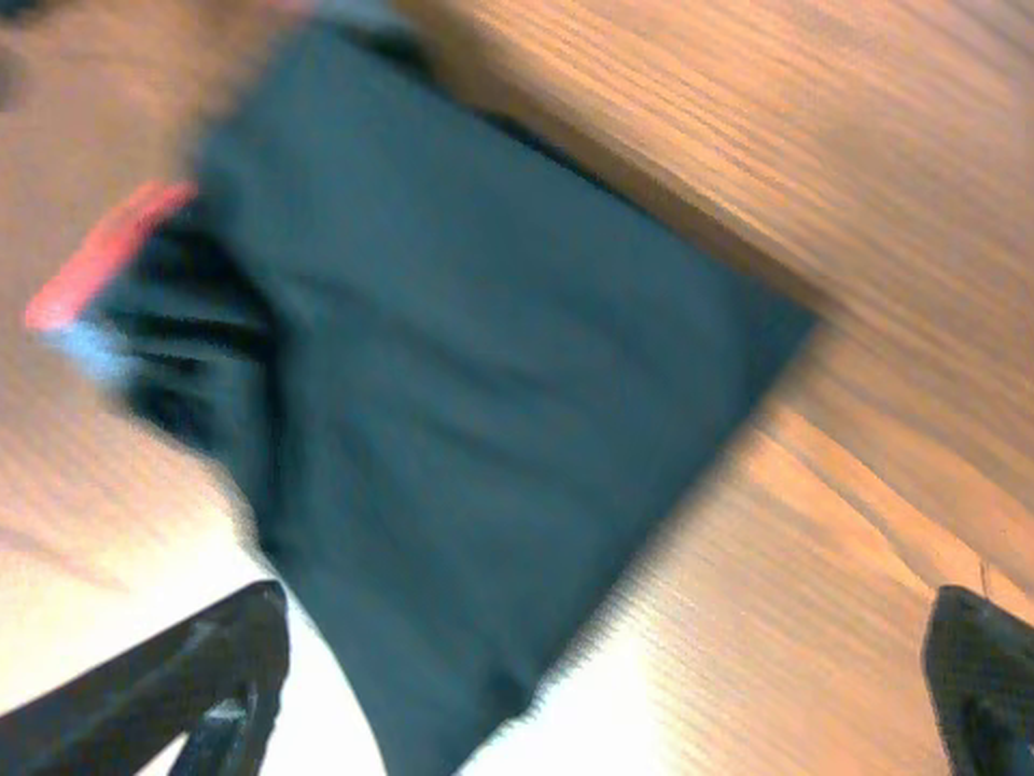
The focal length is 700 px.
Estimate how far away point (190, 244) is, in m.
0.261
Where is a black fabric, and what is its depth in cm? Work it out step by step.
Location: (462, 363)
Edge pixels: (175, 219), (625, 563)
Span in the image = √((625 − 175)² + (563 − 219)²) = 566 px
Real span ≈ 21.1 cm
Distance from the camera = focal length × real span ÷ span in the image = 700 × 21.1 ÷ 566 = 26.1 cm
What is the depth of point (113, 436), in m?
0.300
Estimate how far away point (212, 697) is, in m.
0.077
